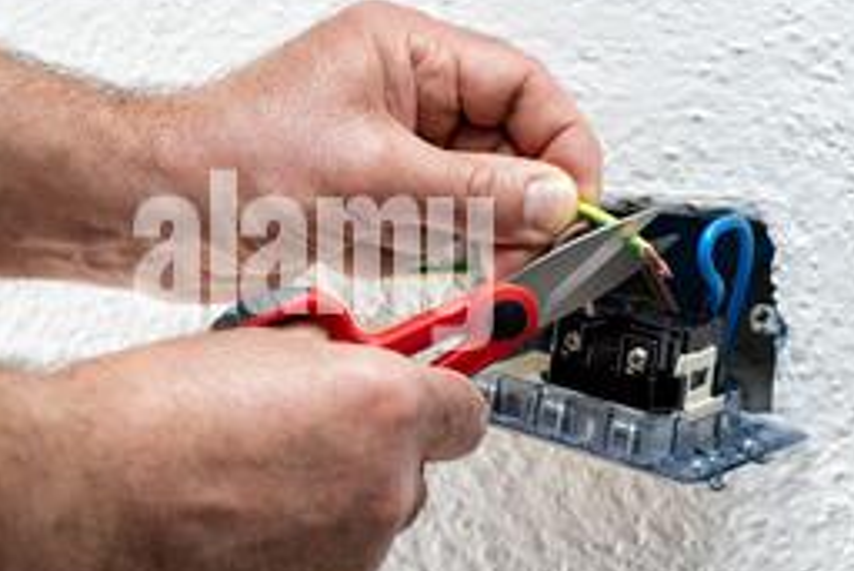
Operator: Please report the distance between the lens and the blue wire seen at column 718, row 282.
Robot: Looks like 88 cm.
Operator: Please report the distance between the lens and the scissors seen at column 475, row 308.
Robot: Looks like 86 cm.
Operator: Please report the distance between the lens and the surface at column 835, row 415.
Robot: Looks like 88 cm.
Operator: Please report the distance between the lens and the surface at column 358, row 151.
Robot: Looks like 92 cm.
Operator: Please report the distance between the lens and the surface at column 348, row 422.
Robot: Looks like 81 cm.
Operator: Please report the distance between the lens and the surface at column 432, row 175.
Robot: Looks like 90 cm.
